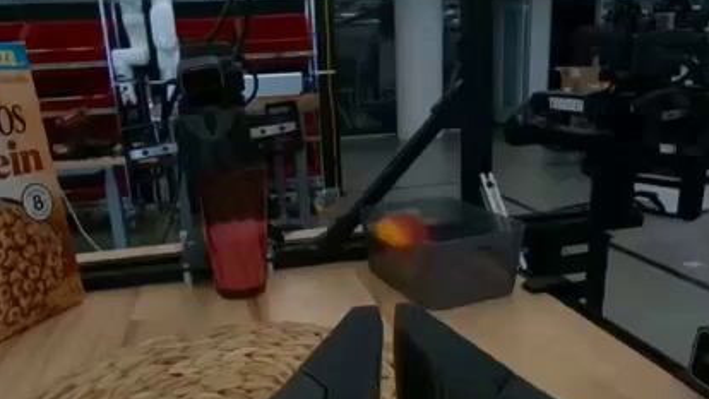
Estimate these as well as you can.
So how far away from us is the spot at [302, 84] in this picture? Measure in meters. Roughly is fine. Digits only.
2.94
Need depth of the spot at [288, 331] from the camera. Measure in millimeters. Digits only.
558
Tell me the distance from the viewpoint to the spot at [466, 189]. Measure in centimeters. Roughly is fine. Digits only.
81
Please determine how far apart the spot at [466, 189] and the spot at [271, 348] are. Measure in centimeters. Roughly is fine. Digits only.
41
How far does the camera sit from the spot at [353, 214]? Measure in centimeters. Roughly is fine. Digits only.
79
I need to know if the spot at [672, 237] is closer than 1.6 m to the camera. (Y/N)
N
